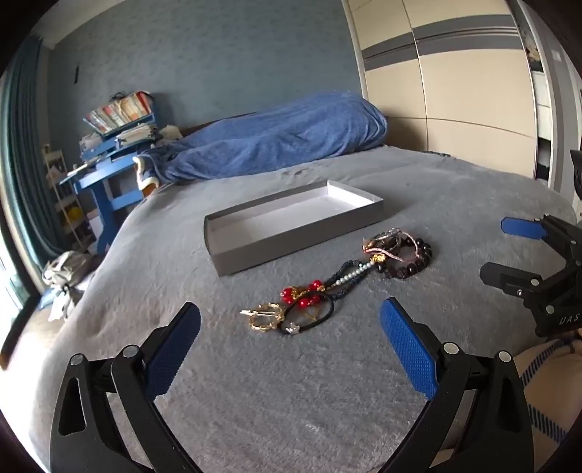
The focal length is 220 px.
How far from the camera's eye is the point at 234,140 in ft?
3.554

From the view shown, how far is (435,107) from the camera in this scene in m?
1.137

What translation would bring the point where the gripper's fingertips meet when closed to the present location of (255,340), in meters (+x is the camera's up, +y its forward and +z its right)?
(-0.059, 0.065, -0.033)

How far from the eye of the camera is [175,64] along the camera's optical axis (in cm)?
125.5

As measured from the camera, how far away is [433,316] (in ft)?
0.572

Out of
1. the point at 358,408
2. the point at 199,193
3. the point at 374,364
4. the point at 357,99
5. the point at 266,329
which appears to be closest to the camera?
the point at 358,408

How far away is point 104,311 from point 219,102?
1.829m

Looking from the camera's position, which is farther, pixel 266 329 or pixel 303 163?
pixel 303 163

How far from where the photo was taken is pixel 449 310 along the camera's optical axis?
0.566 feet

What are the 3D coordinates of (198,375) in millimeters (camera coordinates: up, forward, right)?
(-120, 161, -82)

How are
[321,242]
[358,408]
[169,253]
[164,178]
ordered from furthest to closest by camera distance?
1. [164,178]
2. [169,253]
3. [321,242]
4. [358,408]

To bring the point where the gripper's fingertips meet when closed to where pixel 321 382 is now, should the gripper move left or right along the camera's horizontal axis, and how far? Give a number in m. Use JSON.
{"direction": "right", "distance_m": 0.023}

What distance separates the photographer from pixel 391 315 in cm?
9.8

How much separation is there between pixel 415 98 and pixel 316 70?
3.047 ft

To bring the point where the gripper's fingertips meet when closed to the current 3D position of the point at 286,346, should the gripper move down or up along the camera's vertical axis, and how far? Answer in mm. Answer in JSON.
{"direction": "down", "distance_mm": 60}

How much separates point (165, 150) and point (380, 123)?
1.252m

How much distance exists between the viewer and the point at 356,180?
614 millimetres

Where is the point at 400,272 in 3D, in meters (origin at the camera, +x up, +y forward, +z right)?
(-0.037, 0.233, 0.125)

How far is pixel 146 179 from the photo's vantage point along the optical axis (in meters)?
0.906

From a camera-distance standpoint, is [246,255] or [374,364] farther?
[246,255]

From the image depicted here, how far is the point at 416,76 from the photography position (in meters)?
1.146

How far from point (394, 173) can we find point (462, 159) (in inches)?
38.85

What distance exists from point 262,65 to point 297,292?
6.588 feet

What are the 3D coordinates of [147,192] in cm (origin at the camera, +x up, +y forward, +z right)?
(24.5, 96.0, -73.4)

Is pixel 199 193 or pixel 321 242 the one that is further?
pixel 199 193

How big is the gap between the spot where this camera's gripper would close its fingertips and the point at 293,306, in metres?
0.104

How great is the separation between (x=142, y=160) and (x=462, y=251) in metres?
1.237
